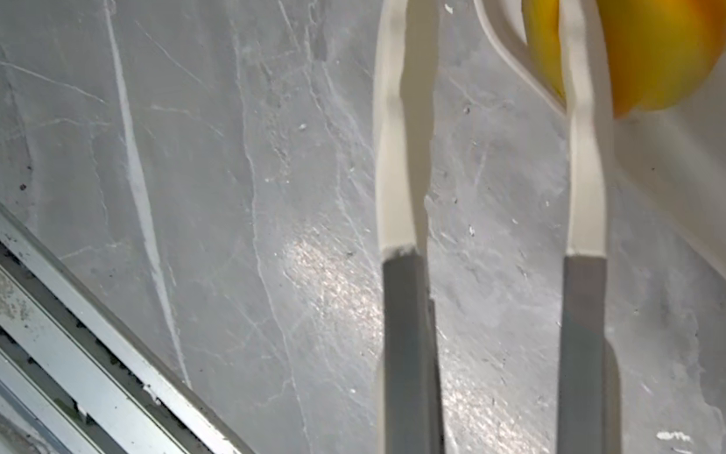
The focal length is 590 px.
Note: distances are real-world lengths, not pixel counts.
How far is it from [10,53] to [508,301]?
23.4 centimetres

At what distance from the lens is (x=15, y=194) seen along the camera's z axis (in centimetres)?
30.4

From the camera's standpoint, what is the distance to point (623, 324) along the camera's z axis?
7.69 inches

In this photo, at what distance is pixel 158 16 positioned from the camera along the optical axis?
27.3 cm

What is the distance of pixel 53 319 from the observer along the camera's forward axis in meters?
0.298

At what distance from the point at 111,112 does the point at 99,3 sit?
0.040 metres

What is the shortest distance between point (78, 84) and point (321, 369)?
151 millimetres

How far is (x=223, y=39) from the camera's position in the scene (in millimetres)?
261

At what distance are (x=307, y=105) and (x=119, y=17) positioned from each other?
88mm

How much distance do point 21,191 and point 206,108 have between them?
0.098 metres

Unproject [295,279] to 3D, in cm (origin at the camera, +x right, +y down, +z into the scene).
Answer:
(-2.4, 2.1, 24.9)

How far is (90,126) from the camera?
0.287m

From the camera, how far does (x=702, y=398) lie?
18.3cm

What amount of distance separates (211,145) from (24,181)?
93 mm

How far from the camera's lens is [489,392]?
8.47 inches

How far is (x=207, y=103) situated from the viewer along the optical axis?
0.868ft

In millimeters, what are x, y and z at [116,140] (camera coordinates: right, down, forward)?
(-96, -30, 282)

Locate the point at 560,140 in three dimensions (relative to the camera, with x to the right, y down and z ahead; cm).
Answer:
(7.2, -2.9, 20.6)
